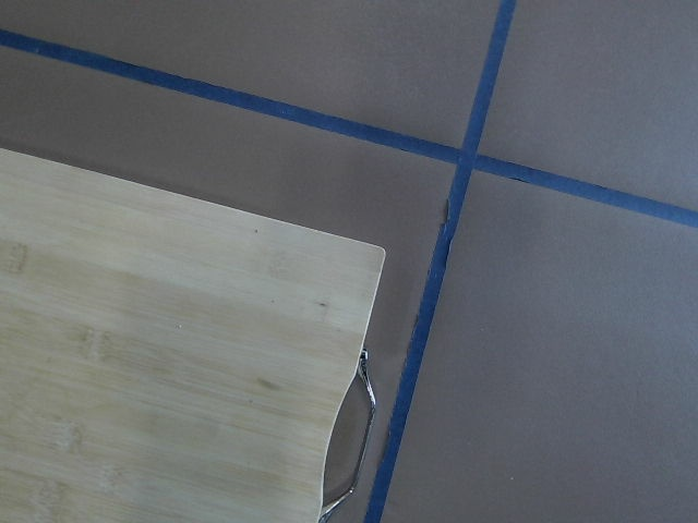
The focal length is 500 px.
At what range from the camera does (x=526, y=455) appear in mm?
323

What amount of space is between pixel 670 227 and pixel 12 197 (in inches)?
16.66

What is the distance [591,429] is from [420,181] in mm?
195

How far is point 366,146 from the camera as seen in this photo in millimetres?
329

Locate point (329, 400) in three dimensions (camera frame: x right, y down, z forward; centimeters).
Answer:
(-1.3, 8.7, 31.2)

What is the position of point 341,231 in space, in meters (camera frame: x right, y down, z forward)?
(-0.005, -0.018, 0.326)

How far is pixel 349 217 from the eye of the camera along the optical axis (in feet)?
1.07

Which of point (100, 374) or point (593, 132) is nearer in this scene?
point (100, 374)

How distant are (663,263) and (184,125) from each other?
325 mm

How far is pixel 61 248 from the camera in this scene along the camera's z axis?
0.31 metres

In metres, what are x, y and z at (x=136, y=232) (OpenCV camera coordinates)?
(-0.134, -0.017, 0.316)

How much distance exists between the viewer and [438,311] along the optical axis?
1.069ft

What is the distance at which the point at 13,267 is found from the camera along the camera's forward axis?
312 millimetres

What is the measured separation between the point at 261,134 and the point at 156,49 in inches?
3.50

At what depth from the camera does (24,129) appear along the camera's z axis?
326 millimetres

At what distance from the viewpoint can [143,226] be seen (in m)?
0.32

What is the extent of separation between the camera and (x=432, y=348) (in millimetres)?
325

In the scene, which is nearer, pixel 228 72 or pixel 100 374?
pixel 100 374

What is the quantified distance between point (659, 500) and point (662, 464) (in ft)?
0.08

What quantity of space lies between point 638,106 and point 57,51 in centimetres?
38.4
